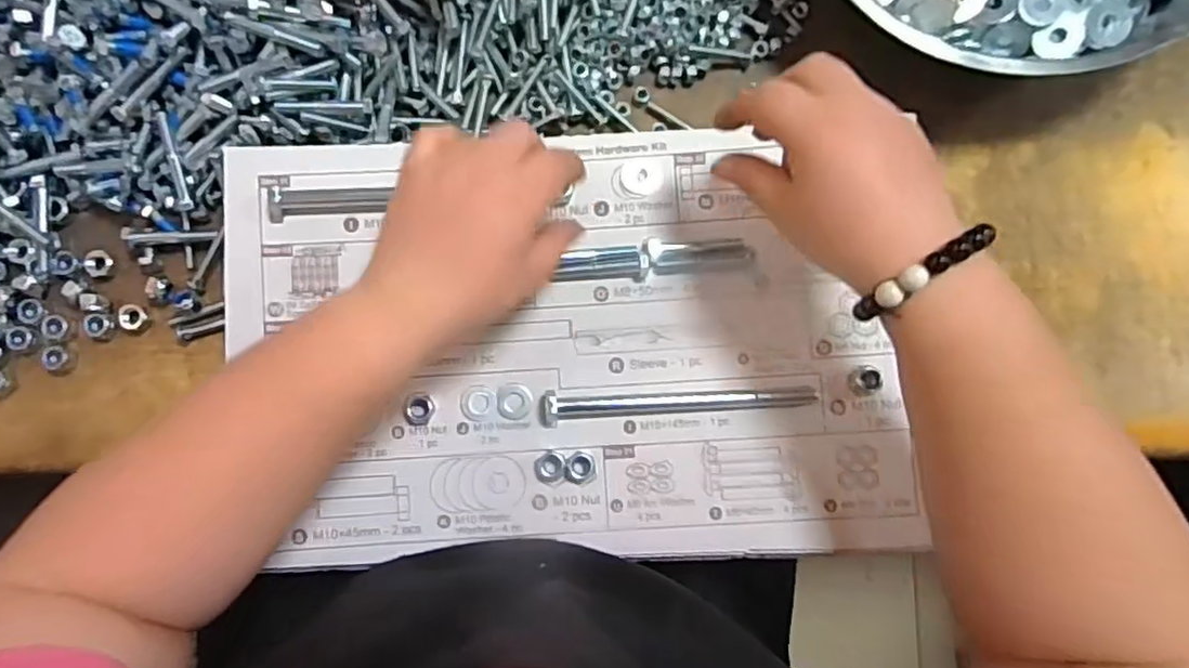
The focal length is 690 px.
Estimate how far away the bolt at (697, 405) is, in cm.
38.3
